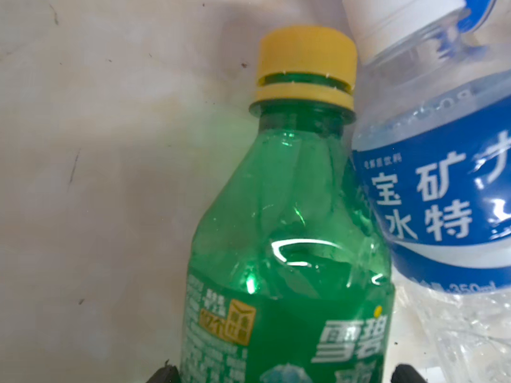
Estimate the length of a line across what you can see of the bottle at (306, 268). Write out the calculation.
Physical size ≈ 5.2 cm
Edge pixels: (190, 260), (389, 275)
Size in pixels = √((389 - 190)² + (275 - 260)²) = 200 px
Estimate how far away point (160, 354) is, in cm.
12.2
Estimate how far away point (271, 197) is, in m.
0.079
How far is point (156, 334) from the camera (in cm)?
12.1
